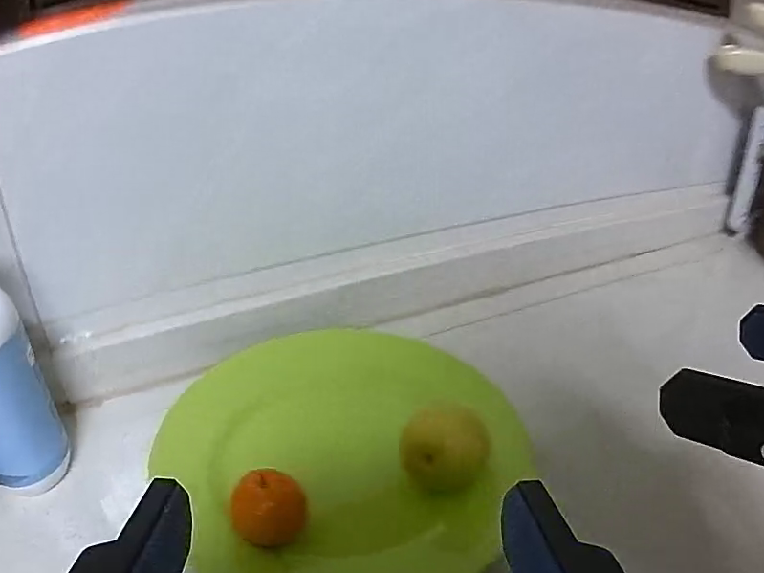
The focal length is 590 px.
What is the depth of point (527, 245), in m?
0.483
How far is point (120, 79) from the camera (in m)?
0.299
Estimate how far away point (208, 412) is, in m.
0.363
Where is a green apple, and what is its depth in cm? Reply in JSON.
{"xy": [446, 442], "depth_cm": 30.2}
